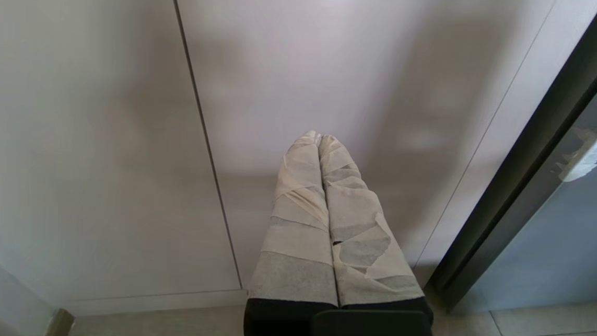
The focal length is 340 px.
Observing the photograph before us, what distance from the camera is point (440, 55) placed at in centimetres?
44.9

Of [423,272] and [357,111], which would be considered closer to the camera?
[357,111]

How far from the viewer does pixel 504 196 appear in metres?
0.678

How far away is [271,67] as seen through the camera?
434 mm

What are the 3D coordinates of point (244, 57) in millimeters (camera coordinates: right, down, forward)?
(-68, -138, 419)

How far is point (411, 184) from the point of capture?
25.60 inches

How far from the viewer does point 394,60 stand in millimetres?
448

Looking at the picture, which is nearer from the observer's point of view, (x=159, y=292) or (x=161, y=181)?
(x=161, y=181)

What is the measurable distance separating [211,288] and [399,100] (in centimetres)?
69.6

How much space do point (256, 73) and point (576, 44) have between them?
432 millimetres

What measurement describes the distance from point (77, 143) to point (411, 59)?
49.1 centimetres

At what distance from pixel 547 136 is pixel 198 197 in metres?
0.599

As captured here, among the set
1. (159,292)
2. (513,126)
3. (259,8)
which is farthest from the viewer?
(159,292)

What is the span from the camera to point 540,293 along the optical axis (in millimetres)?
968

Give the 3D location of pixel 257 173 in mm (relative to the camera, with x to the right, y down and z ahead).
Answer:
(-71, 10, 580)

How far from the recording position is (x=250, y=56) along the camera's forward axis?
16.50 inches

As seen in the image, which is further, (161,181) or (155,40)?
(161,181)

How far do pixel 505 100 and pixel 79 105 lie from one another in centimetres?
61.3

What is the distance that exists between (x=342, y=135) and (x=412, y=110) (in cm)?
11.0

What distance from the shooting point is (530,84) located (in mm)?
504

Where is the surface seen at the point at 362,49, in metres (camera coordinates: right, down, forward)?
(0.081, -0.150, 0.431)

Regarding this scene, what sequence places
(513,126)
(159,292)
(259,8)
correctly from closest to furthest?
(259,8)
(513,126)
(159,292)

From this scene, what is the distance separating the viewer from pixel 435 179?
64.5 centimetres
